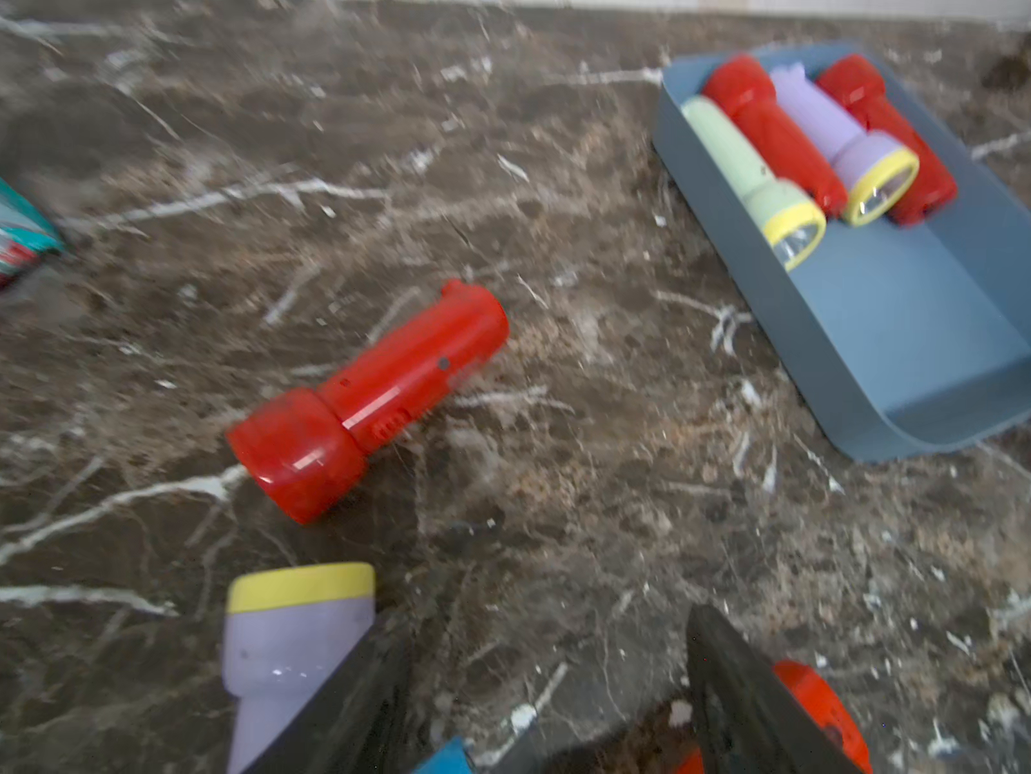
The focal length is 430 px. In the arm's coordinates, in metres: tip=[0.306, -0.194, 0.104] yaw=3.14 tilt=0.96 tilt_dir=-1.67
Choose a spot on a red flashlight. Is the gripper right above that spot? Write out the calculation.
Red flashlight: at (306, 439)
Going straight down, the gripper lands at: (517, 630)
Gap right in the picture ≈ -0.083 m
Gap up in the picture ≈ 0.059 m
Picture right, in the arm's axes = (cos(yaw), sin(yaw)) = (cos(3.14), sin(3.14)) = (-1.000, 0.002)
Picture up, in the arm's axes = (-sin(yaw), cos(yaw)) = (-0.002, -1.000)
Move = gap right × picture right + gap up × picture up = -0.083 × (-1.000, 0.002) + 0.059 × (-0.002, -1.000) = (0.083, -0.059) m
Target = tip + move = (0.306, -0.194) + (0.083, -0.059) = (0.389, -0.253) m
Distance to move = √(0.083² + (-0.059)²) = 0.102 m
Lined up (within 0.02 m)? 0.102 ≥ 0.02, so no
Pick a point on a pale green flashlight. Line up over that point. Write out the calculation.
Pale green flashlight: at (783, 211)
Going straight down, the gripper lands at: (517, 630)
Gap right in the picture ≈ 0.136 m
Gap up in the picture ≈ 0.188 m
Picture right, in the arm's axes = (cos(yaw), sin(yaw)) = (cos(3.14), sin(3.14)) = (-1.000, 0.002)
Picture up, in the arm's axes = (-sin(yaw), cos(yaw)) = (-0.002, -1.000)
Move = gap right × picture right + gap up × picture up = 0.136 × (-1.000, 0.002) + 0.188 × (-0.002, -1.000) = (-0.136, -0.188) m
Target = tip + move = (0.306, -0.194) + (-0.136, -0.188) = (0.170, -0.382) m
Distance to move = √((-0.136)² + (-0.188)²) = 0.232 m
Lined up before moving (within 0.02 m)? 0.232 ≥ 0.02, so no
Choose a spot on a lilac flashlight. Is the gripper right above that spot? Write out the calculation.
Lilac flashlight: at (873, 162)
Going straight down, the gripper lands at: (517, 630)
Gap right in the picture ≈ 0.208 m
Gap up in the picture ≈ 0.235 m
Picture right, in the arm's axes = (cos(yaw), sin(yaw)) = (cos(3.14), sin(3.14)) = (-1.000, 0.002)
Picture up, in the arm's axes = (-sin(yaw), cos(yaw)) = (-0.002, -1.000)
Move = gap right × picture right + gap up × picture up = 0.208 × (-1.000, 0.002) + 0.235 × (-0.002, -1.000) = (-0.208, -0.235) m
Target = tip + move = (0.306, -0.194) + (-0.208, -0.235) = (0.098, -0.429) m
Distance to move = √((-0.208)² + (-0.235)²) = 0.314 m
Lined up (within 0.02 m)? 0.314 ≥ 0.02, so no
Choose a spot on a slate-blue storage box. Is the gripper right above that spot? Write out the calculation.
Slate-blue storage box: at (946, 326)
Going straight down, the gripper lands at: (517, 630)
Gap right in the picture ≈ 0.267 m
Gap up in the picture ≈ 0.157 m
Picture right, in the arm's axes = (cos(yaw), sin(yaw)) = (cos(3.14), sin(3.14)) = (-1.000, 0.002)
Picture up, in the arm's axes = (-sin(yaw), cos(yaw)) = (-0.002, -1.000)
Move = gap right × picture right + gap up × picture up = 0.267 × (-1.000, 0.002) + 0.157 × (-0.002, -1.000) = (-0.267, -0.156) m
Target = tip + move = (0.306, -0.194) + (-0.267, -0.156) = (0.039, -0.350) m
Distance to move = √((-0.267)² + (-0.156)²) = 0.309 m
Lined up (within 0.02 m)? 0.309 ≥ 0.02, so no
